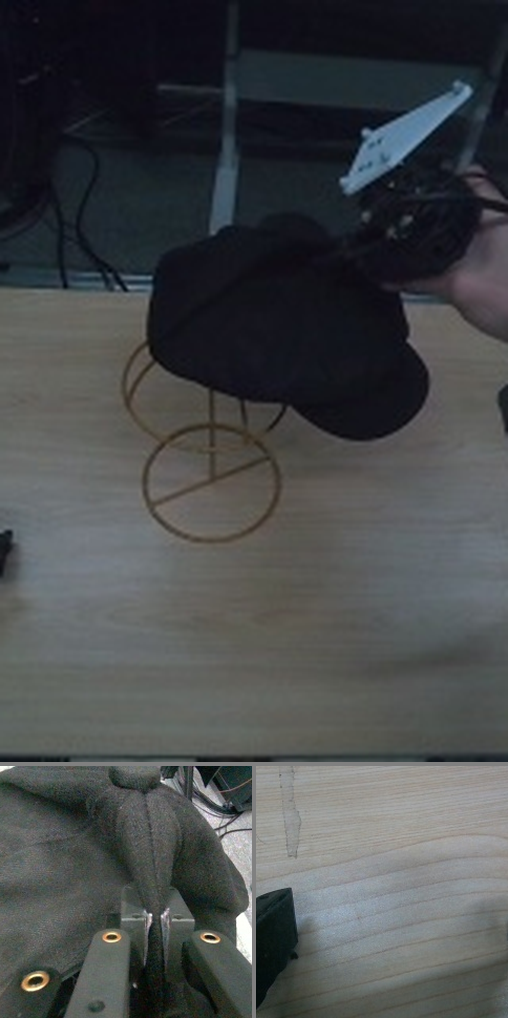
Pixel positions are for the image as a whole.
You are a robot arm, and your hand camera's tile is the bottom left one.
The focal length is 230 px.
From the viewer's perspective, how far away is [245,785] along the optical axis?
143.4 centimetres

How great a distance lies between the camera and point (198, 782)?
1.622 meters

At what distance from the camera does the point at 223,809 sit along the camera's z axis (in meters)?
1.577

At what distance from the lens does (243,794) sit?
4.842ft

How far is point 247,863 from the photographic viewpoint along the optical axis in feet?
4.827

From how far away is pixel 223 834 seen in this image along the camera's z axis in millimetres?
1515

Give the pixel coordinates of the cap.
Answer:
(149, 855)

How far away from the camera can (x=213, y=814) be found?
1562mm

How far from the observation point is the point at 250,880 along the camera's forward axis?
1.423 m
